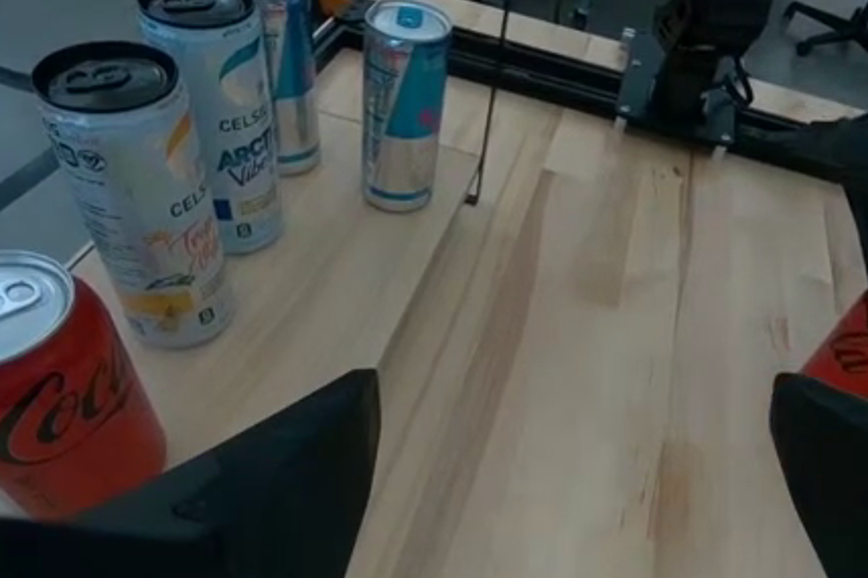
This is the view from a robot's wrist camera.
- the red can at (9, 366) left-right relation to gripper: left
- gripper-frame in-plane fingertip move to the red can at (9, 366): 184 mm left / 40 mm down
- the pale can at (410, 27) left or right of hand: left
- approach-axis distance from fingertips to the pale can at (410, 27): 324 mm
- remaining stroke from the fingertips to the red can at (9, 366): 96 mm
